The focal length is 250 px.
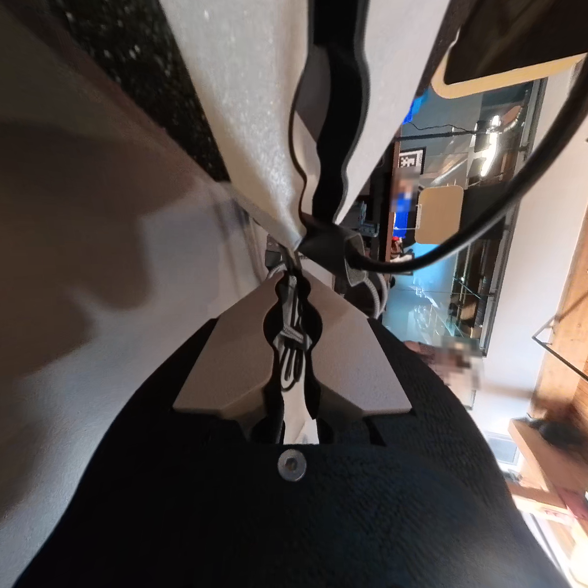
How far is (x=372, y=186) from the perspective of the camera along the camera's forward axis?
1634 mm

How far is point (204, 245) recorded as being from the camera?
0.461 ft

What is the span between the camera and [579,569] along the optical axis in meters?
2.71

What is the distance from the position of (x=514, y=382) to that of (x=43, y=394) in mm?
5024

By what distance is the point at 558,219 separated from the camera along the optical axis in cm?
299.3

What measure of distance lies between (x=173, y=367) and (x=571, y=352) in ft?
16.06

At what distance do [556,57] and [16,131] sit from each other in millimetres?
628

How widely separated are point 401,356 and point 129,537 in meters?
0.08

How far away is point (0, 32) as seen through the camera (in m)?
0.06

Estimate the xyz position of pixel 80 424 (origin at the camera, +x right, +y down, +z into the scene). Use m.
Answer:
(-0.075, 0.046, 0.086)

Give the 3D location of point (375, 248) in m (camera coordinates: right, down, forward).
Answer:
(0.567, -0.317, 1.722)

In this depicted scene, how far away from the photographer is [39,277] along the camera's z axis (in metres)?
0.07

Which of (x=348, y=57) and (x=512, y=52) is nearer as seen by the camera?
(x=348, y=57)

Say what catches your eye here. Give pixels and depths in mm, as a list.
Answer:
- hub [331, 245]: 91 mm

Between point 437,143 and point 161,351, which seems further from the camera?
point 437,143

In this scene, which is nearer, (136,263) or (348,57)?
(348,57)

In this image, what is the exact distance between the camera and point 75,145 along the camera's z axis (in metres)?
0.08

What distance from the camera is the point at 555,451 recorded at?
10.584 ft
